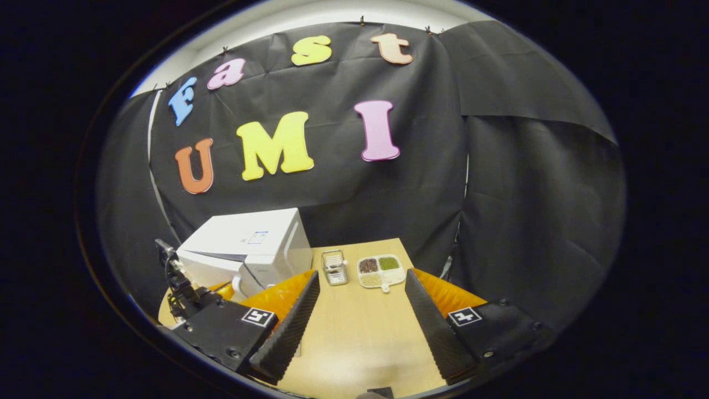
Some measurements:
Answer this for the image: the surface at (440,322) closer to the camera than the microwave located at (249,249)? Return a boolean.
true
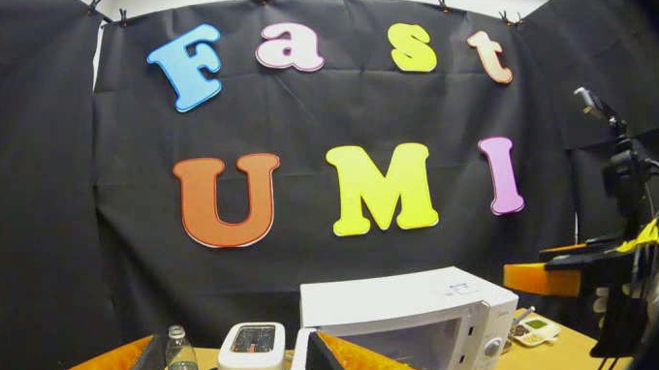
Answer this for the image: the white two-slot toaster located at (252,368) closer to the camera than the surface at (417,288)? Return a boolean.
true
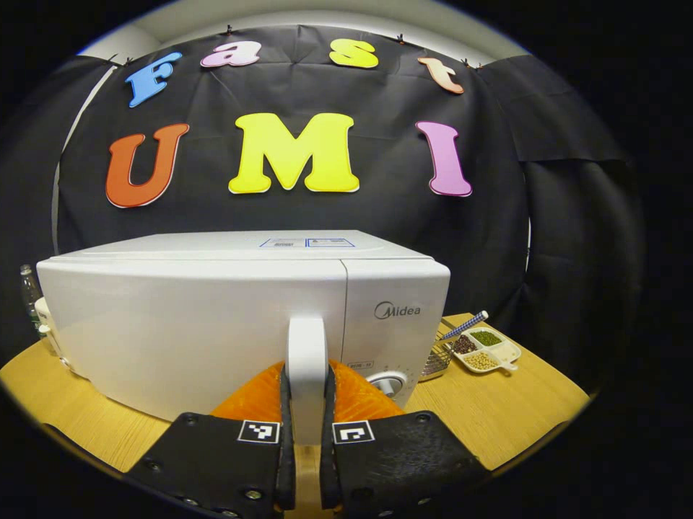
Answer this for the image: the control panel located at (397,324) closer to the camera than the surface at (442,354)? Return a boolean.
true
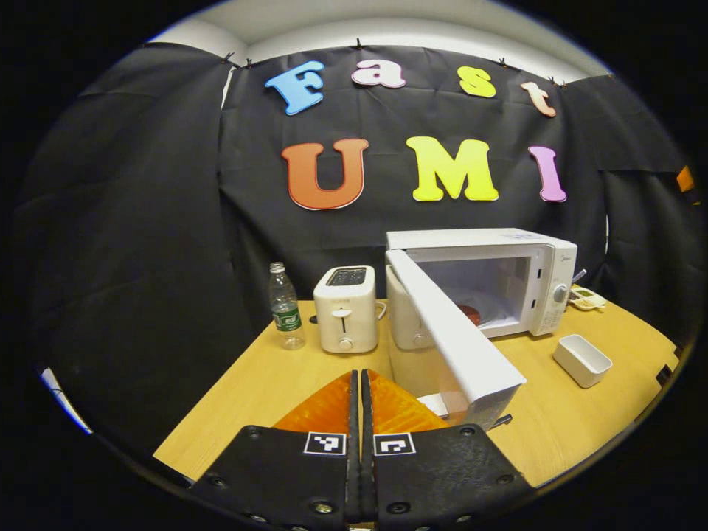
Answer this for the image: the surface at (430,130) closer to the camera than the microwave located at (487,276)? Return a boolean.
false
